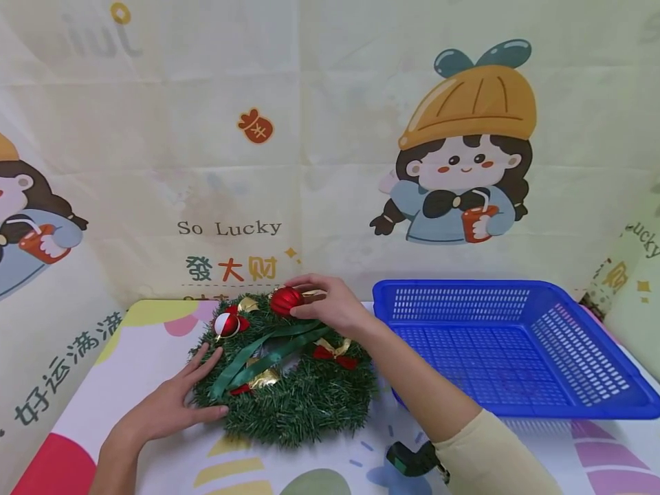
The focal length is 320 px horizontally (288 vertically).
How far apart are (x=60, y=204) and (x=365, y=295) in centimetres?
63.4

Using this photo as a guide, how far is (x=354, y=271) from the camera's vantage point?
688 mm

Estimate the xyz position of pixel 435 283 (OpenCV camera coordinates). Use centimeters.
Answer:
(20.1, 7.8, 63.7)

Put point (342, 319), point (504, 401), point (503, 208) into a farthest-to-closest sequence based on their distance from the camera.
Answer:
point (503, 208) > point (504, 401) > point (342, 319)

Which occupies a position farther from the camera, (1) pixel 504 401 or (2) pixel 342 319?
(1) pixel 504 401

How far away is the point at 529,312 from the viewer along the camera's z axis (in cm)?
65.5

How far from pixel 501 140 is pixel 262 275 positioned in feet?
1.734

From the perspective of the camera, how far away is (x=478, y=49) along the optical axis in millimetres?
480

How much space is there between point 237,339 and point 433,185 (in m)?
0.471

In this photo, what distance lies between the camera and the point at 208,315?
67.5cm

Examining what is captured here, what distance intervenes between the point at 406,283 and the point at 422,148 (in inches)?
10.74

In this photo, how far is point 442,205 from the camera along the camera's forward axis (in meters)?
0.627

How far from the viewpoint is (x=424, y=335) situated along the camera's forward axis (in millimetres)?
643

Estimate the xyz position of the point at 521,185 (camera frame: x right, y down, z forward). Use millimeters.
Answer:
(346, -126, 613)

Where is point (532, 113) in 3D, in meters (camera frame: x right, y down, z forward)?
(0.321, -0.238, 0.540)

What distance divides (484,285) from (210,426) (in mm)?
565

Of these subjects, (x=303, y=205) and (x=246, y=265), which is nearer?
(x=303, y=205)

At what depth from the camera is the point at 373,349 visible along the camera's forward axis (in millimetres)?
413

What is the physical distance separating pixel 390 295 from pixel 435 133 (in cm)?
32.8

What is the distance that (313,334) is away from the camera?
57.7 centimetres

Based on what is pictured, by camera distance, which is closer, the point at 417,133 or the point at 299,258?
the point at 417,133

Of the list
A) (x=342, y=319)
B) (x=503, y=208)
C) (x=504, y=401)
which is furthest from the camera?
(x=503, y=208)

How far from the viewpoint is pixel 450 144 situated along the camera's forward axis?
22.04 inches
